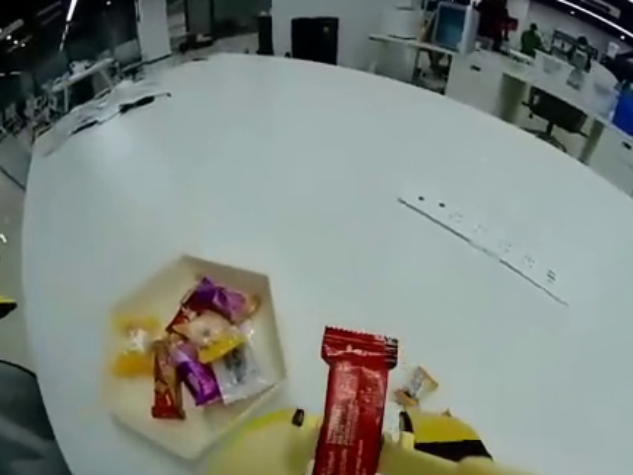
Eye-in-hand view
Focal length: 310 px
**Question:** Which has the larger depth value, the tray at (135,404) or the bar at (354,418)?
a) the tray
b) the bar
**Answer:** a) the tray

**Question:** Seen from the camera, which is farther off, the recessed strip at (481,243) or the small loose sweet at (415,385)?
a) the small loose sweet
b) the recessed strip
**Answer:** b) the recessed strip

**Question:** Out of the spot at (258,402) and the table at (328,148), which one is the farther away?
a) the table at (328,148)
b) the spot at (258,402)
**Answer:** a) the table at (328,148)

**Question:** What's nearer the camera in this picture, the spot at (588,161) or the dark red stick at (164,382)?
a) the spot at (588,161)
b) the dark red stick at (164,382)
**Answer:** b) the dark red stick at (164,382)

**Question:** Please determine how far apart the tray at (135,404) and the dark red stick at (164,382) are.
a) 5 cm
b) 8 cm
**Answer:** a) 5 cm

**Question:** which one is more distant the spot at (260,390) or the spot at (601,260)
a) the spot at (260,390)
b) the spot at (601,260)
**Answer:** b) the spot at (601,260)

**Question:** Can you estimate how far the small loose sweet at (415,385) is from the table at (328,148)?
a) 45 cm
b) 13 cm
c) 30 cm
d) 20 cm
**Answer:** a) 45 cm

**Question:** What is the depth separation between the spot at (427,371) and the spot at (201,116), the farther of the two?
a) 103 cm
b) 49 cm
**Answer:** b) 49 cm

